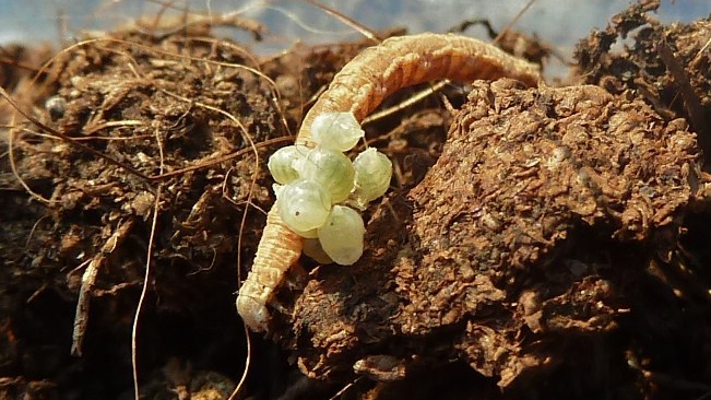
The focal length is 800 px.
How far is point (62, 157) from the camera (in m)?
0.037
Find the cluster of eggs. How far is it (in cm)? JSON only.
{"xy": [329, 188], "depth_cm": 3.0}
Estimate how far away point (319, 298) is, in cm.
3.1
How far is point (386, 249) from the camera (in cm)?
3.1
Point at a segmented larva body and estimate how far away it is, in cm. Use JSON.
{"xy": [362, 103], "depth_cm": 3.6}
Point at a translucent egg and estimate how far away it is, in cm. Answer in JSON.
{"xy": [370, 176], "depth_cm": 3.2}
